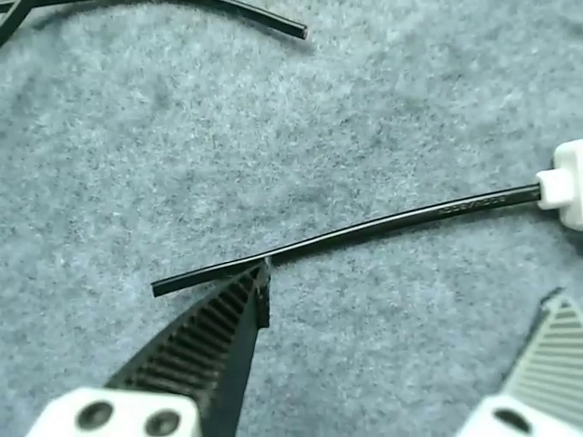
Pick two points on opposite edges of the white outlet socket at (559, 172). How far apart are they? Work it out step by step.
Physical size ≈ 2.3 cm
Endpoints: (559, 145), (559, 218)
Apparent size = 218 - 145 = 73 px
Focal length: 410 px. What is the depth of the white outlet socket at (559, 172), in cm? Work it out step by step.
Distance = focal length × physical size / apparent size = 410 × 2.3 / 73 = 12.9 cm
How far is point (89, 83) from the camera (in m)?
0.150
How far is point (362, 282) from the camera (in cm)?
14.2
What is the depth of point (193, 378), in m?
0.086
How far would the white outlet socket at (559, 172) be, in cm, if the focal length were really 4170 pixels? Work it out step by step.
Distance = focal length × physical size / apparent size = 4170 × 2.3 / 73 = 131.4 cm
